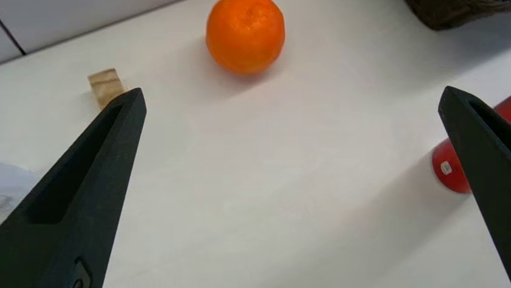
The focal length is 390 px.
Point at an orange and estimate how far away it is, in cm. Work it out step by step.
Pixel: (245, 32)
Opposite edges: (205, 33), (285, 33)
Span in pixels = 285 - 205 = 80 px
Physical span ≈ 7.2 cm
Depth = focal length × physical span / span in pixels = 390 × 7.2 / 80 = 35.1 cm
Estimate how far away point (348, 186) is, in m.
0.370
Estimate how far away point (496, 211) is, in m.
0.093
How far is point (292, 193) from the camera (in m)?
0.359
